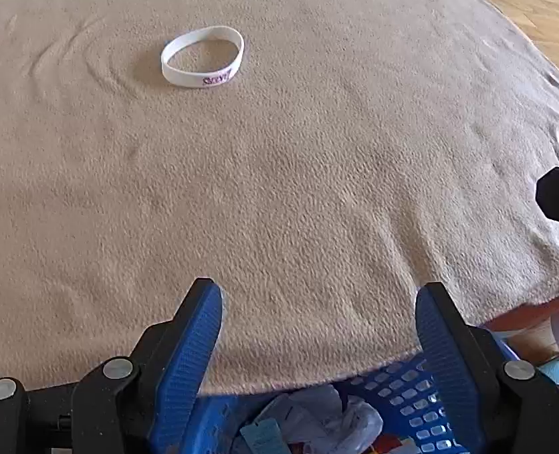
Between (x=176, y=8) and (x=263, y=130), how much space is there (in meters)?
0.168

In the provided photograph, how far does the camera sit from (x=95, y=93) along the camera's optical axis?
0.250 metres

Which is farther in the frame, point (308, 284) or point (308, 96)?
point (308, 96)

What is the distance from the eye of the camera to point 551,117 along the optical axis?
321 millimetres

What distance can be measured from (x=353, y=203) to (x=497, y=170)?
0.124 meters

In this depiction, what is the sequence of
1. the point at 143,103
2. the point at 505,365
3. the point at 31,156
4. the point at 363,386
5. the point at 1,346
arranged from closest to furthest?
the point at 505,365, the point at 1,346, the point at 31,156, the point at 143,103, the point at 363,386

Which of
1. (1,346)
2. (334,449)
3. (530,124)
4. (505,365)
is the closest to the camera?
(505,365)

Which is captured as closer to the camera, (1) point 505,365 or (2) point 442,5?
(1) point 505,365

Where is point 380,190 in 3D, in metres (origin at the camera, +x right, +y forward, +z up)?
(0.061, 0.243, 0.022)

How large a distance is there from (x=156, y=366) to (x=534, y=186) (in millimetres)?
293

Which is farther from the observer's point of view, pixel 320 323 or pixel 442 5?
pixel 442 5

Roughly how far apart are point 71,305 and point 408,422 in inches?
13.91

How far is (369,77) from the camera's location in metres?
0.298

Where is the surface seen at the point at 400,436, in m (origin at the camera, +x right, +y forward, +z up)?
(0.122, 0.385, -0.226)

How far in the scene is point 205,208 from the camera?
219mm

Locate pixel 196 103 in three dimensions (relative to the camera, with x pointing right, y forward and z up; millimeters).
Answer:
(-55, 256, 79)

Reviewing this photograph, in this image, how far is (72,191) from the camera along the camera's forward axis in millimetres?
210

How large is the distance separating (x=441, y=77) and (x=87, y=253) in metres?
0.303

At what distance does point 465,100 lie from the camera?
0.304 m

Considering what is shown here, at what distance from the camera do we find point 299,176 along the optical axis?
0.782ft

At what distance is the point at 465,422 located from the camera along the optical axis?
0.222 feet

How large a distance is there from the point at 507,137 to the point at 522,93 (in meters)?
0.087

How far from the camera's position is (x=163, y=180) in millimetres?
222
